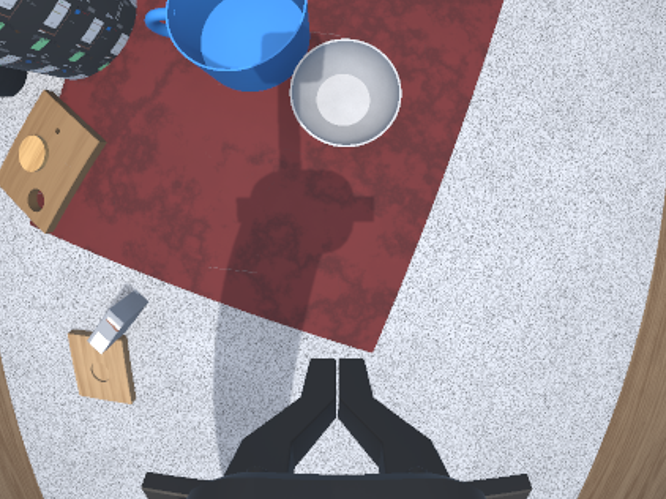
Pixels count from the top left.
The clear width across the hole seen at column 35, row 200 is 22 mm.
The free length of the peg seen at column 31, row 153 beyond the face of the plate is 7 mm.
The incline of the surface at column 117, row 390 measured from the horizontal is 0°.
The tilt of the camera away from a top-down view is 12°.
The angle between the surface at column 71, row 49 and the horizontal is 88°.
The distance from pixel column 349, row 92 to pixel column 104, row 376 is 364 mm.
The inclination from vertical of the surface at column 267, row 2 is 90°.
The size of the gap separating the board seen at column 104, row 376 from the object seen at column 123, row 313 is 6 mm.
